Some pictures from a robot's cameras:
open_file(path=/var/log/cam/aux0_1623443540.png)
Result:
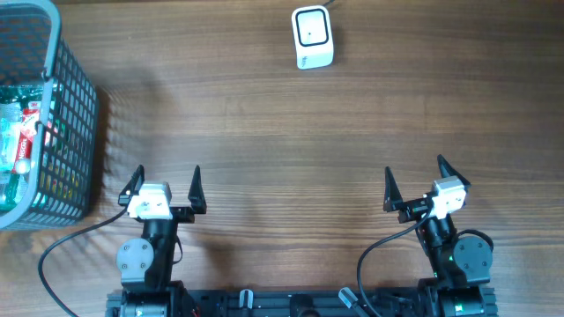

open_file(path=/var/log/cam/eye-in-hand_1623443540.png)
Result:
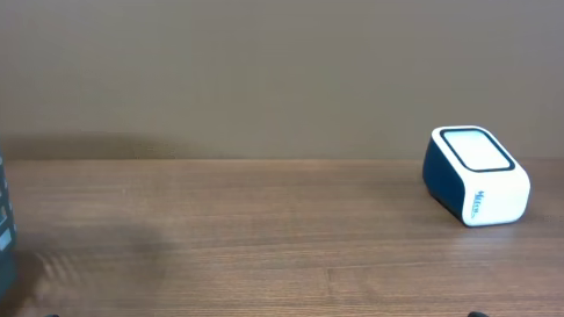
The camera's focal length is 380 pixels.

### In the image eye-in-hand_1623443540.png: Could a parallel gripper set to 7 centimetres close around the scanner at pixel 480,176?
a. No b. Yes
a

